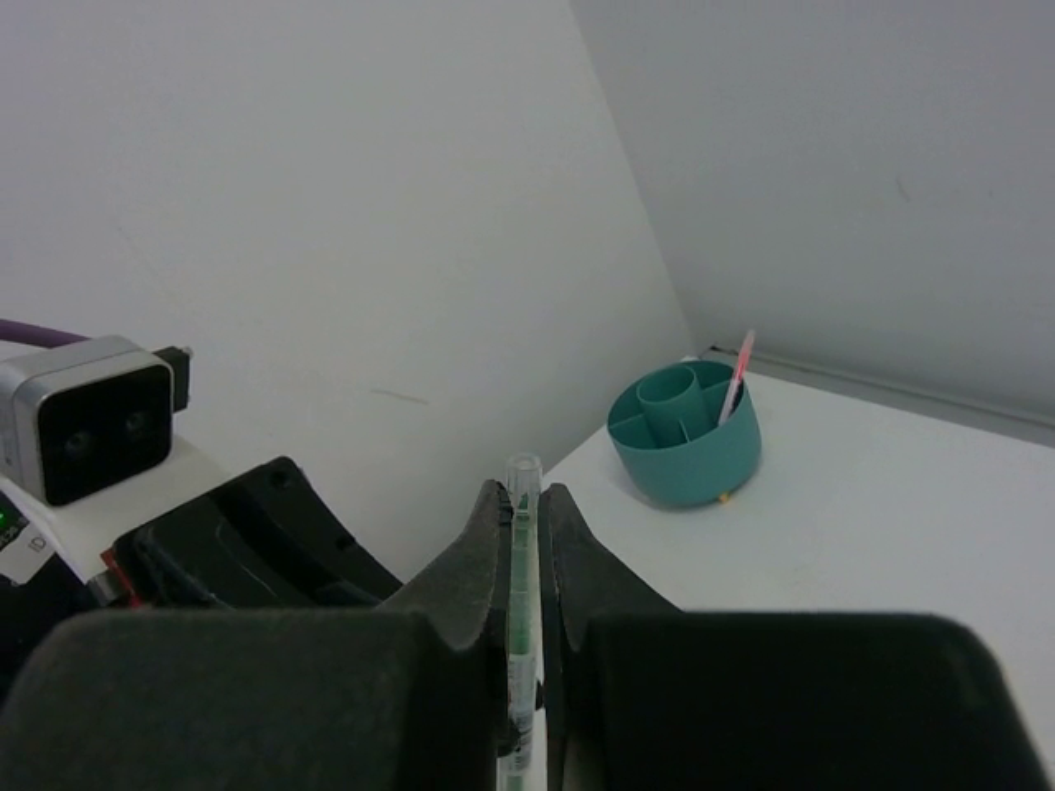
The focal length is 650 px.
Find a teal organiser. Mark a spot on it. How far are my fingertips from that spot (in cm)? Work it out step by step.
Where the fingertips would meet: pixel (527, 502), depth ≈ 14.9 cm
Teal organiser: pixel (686, 460), depth ≈ 61.5 cm
Ahead = object depth - fingertip depth = 61.5 - 14.9 = 46.6 cm
Right of the fingertips ≈ 14.5 cm
Down from the fingertips ≈ 3.4 cm
Straight-line distance = sqrt(ahead^2 + right^2 + down^2) = sqrt(46.6^2 + 14.5^2 + 3.4^2) = 48.9 cm
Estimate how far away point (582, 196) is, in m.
0.865
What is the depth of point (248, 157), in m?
0.657
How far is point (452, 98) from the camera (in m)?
0.747
